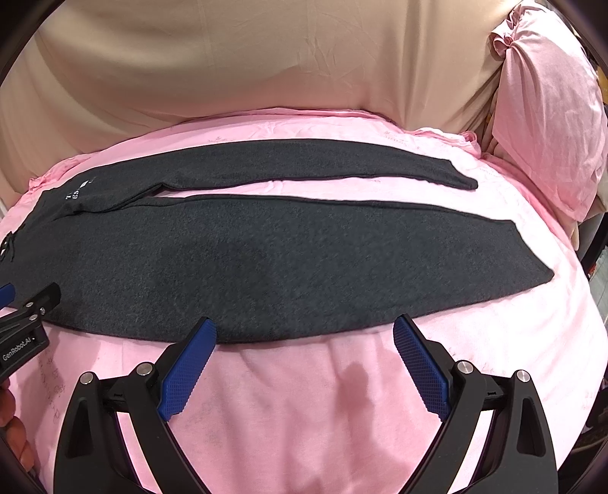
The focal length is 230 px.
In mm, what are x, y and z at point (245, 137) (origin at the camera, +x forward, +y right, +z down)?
(396, -109, -225)

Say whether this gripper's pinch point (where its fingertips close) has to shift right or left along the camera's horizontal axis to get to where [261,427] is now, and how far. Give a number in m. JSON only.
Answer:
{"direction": "left", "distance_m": 0.024}

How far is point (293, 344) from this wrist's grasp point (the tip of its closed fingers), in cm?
2.4

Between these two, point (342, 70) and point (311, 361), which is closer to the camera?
point (311, 361)

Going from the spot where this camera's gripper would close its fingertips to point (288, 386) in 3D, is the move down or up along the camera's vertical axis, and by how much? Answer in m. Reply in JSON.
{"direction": "down", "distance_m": 0.039}

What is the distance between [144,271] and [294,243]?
0.450 ft

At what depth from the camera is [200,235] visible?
0.674 ft

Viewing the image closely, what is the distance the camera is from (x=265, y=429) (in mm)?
103

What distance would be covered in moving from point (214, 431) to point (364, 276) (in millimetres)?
152

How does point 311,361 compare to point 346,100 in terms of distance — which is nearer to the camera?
point 311,361

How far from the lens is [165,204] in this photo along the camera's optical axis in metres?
0.239

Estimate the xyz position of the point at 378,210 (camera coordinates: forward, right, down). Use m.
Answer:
(0.235, 0.079, -0.048)

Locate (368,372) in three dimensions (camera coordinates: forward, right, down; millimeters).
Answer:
(127, 40, 71)

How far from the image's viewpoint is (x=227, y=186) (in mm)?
272

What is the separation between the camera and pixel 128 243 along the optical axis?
19.6cm

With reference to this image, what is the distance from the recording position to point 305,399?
116 mm

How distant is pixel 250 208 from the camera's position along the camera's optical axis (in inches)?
9.24

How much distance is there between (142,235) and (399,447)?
0.926 ft

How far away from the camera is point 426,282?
6.84 inches

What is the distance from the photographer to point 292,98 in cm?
41.5

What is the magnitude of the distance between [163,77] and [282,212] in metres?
0.395

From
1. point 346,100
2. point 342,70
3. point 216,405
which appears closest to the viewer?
point 216,405

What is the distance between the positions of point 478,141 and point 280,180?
22.50 inches

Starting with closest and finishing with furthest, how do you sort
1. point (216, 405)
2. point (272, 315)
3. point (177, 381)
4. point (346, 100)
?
point (177, 381), point (216, 405), point (272, 315), point (346, 100)

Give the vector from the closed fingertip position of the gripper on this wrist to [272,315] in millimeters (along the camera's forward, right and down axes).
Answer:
(24, -21, 3)

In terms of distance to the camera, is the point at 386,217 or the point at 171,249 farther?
the point at 386,217

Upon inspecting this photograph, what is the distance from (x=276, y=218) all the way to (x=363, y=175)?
0.143 meters
